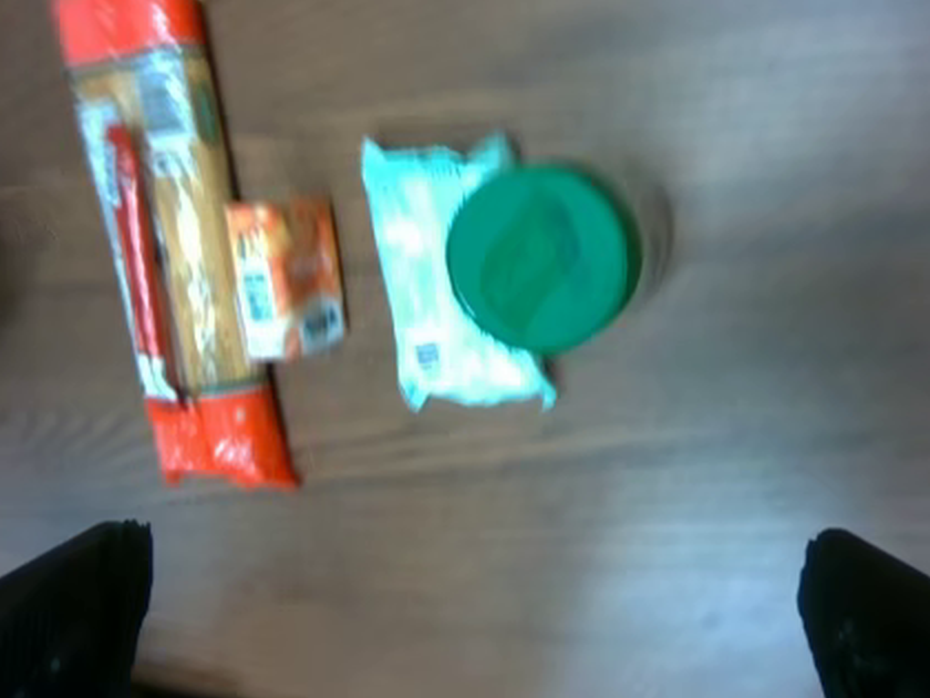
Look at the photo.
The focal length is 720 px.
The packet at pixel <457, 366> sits 0.246 m from the gripper's fingertips.
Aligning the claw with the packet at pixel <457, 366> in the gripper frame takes 0.012 m left and 0.099 m down.
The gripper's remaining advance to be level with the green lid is 0.158 m.
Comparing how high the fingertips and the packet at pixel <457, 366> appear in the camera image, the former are lower.
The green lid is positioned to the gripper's right.
